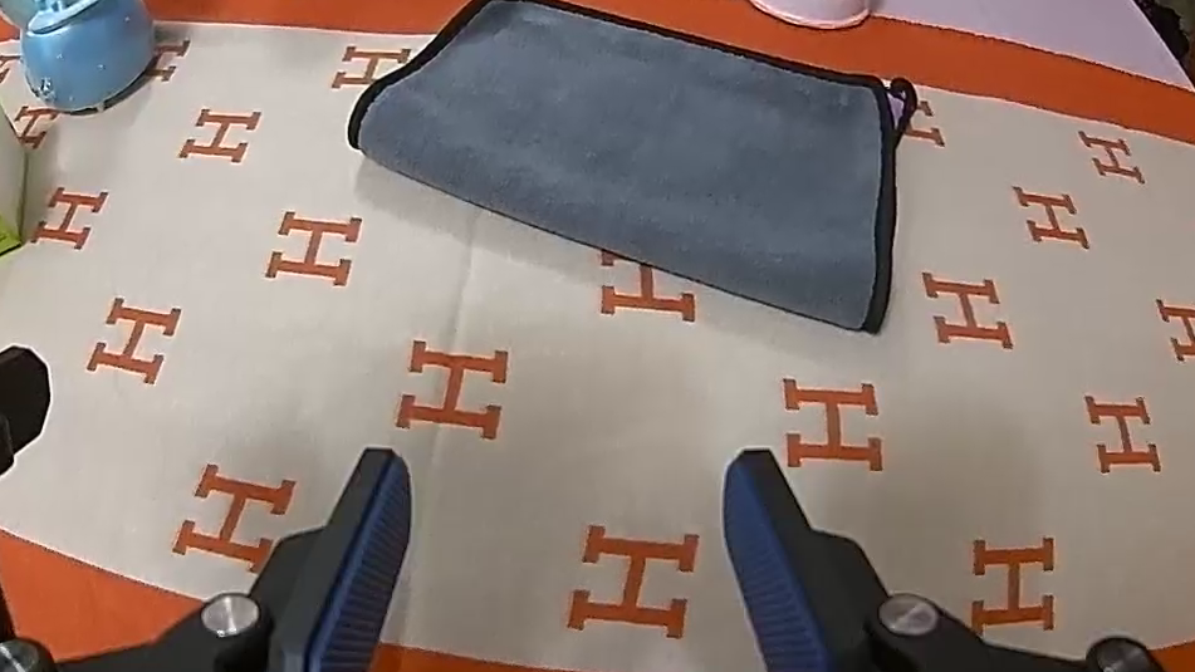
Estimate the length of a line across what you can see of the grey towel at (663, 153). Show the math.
True size ≈ 29.8 cm
Edges: (373, 83), (895, 209)
Apparent size = √((895 − 373)² + (209 − 83)²) = 537 px
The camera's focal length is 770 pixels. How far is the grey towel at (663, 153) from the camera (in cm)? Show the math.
Distance from the camera = focal length × true size / apparent size = 770 × 29.8 / 537 = 42.7 cm
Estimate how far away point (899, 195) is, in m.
0.42
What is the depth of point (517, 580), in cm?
29.0
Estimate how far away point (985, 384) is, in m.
0.34
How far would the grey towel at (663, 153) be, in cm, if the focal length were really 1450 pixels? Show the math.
Distance from the camera = focal length × true size / apparent size = 1450 × 29.8 / 537 = 80.5 cm
